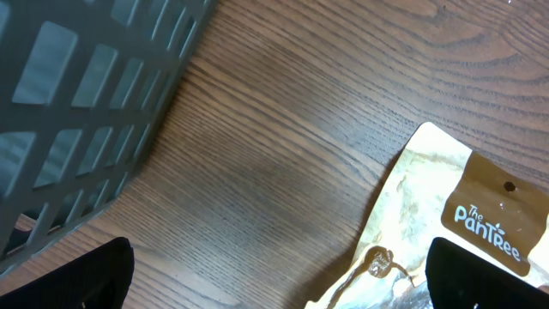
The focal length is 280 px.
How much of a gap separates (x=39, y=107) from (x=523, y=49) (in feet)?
0.953

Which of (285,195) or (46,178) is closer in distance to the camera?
(46,178)

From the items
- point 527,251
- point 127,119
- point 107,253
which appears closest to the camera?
point 107,253

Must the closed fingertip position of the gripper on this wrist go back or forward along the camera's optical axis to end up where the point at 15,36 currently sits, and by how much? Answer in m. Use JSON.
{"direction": "back", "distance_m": 0.028}

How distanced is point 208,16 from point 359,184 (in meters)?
0.177

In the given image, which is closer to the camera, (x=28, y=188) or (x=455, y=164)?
(x=28, y=188)

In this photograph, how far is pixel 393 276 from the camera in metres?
0.208

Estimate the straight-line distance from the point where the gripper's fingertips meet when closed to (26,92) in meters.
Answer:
0.088

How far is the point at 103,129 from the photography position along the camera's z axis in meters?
0.129

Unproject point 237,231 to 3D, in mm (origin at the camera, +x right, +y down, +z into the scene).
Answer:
(-32, 64, 235)

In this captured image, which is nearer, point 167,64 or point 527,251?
point 167,64

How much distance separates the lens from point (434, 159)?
212 millimetres

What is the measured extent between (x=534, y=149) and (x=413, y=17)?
0.137m

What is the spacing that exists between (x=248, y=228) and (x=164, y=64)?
0.142 meters

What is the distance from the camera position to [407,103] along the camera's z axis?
21.5 centimetres

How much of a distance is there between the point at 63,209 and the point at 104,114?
0.055 meters

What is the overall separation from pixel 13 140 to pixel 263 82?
0.538 ft

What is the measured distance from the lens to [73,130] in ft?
0.350

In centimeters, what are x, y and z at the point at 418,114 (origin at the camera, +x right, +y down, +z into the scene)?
(11.1, -3.2, 21.5)

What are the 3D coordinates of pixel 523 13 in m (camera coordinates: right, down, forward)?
(0.182, -0.104, 0.203)

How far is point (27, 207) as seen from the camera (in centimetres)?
10.4

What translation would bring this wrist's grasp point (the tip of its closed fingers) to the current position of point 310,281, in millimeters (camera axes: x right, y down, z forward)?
(30, 73, 139)

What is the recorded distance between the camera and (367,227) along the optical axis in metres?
0.216

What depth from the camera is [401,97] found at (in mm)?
215

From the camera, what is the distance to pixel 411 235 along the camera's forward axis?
205 millimetres

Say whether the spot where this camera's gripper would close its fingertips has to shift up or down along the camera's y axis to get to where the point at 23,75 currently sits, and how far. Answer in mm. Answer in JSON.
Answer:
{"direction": "up", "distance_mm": 55}

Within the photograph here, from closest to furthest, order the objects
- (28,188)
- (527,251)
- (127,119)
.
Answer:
1. (28,188)
2. (127,119)
3. (527,251)
